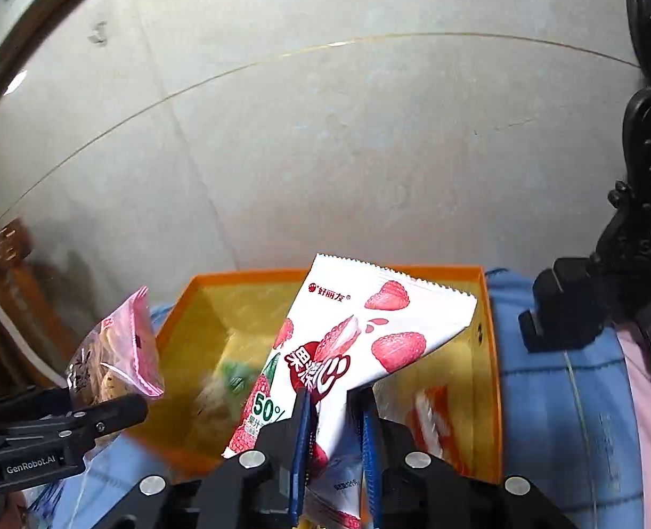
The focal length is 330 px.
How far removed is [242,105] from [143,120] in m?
0.13

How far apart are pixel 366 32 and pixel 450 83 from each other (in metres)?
0.09

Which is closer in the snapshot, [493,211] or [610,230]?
[610,230]

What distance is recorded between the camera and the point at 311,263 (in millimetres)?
428

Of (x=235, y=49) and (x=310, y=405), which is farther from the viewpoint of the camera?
(x=235, y=49)

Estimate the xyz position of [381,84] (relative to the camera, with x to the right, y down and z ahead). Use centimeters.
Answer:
(5.0, -17.1, 27.5)

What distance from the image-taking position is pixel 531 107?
0.25m

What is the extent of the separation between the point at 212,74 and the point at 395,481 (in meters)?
0.36

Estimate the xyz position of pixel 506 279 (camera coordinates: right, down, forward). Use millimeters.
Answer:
(228, 12, 373)

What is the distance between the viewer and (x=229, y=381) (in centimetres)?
39.0

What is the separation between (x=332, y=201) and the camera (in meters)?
0.37

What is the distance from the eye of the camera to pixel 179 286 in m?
0.51

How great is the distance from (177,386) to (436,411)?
0.29 meters

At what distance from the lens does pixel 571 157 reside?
265 mm

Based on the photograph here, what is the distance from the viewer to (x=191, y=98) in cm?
30.7

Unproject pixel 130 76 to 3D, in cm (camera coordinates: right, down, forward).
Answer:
(-22.5, -23.0, 29.0)

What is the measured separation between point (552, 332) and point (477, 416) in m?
0.14

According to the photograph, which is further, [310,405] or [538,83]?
[538,83]

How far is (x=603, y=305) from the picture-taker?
0.847 feet

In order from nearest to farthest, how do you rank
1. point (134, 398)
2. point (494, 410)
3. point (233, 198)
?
point (134, 398) → point (494, 410) → point (233, 198)

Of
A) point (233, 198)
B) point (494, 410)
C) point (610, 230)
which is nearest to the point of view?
point (494, 410)

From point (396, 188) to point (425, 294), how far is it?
246 millimetres

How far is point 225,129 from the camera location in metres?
0.33
